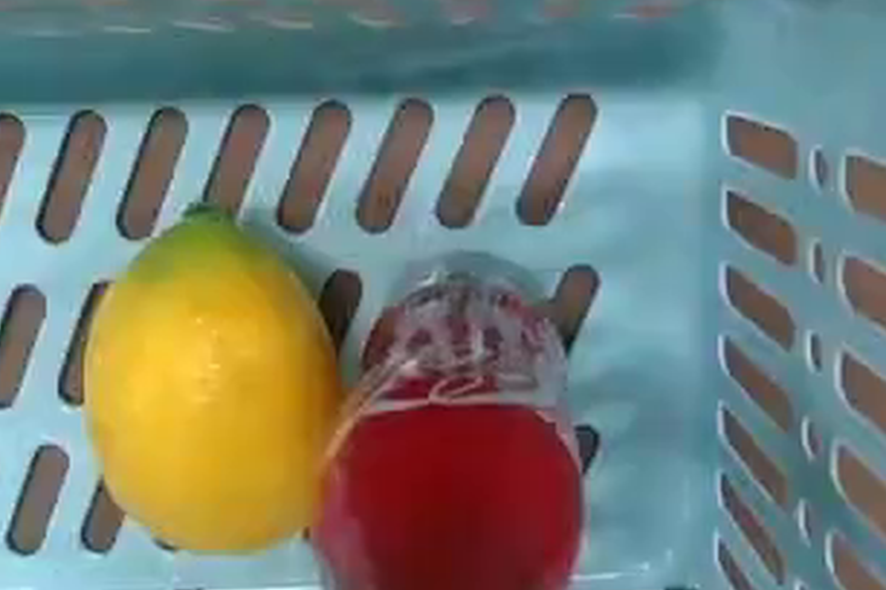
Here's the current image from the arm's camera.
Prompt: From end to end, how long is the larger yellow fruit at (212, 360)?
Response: Looks like 8.4 cm.

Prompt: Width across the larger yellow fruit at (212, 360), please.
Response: My estimate is 6.0 cm.

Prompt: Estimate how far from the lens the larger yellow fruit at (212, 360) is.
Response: 26.1 cm from the camera.

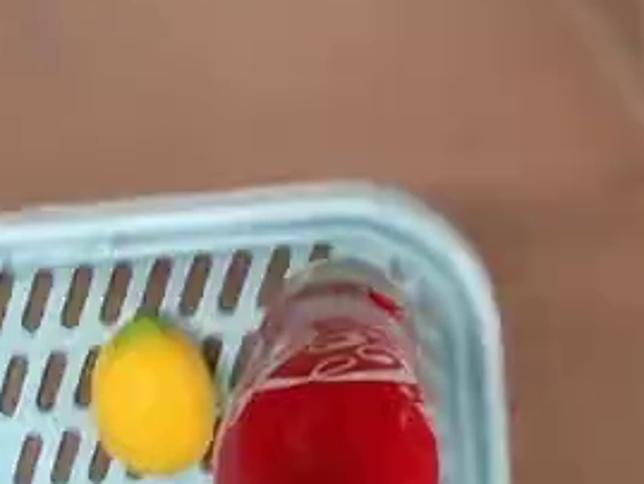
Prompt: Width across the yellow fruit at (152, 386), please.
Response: My estimate is 6.3 cm.

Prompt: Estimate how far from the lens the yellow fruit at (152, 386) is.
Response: 46.9 cm from the camera.

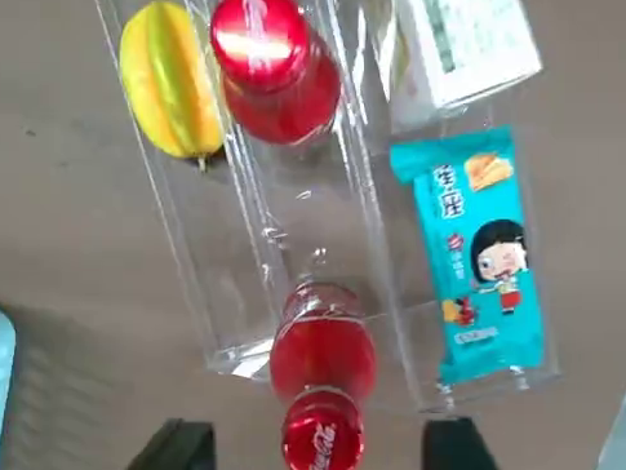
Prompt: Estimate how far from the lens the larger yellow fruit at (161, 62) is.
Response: 32.4 cm from the camera.

